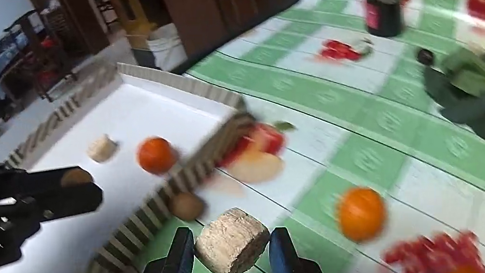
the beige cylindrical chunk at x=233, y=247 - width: 0.028 meters
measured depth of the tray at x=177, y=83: 0.307 meters
